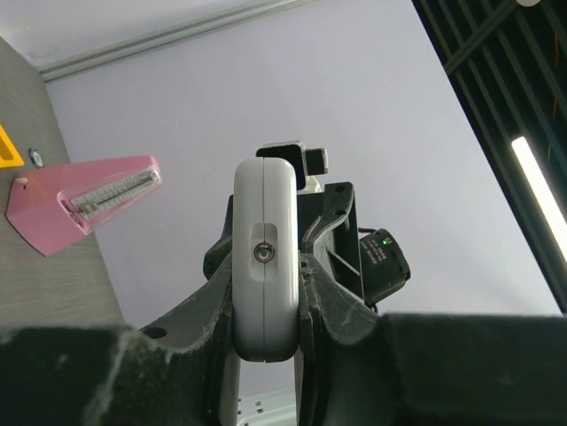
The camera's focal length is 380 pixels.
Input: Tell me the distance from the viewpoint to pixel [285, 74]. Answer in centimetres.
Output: 93.8 centimetres.
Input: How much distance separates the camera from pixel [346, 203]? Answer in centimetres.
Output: 28.0 centimetres.
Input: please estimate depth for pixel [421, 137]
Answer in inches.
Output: 36.9 inches.
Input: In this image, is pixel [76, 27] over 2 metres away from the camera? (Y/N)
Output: N.
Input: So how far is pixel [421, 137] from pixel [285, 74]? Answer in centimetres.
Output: 36.5 centimetres.
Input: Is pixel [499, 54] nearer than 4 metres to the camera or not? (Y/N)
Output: Y.
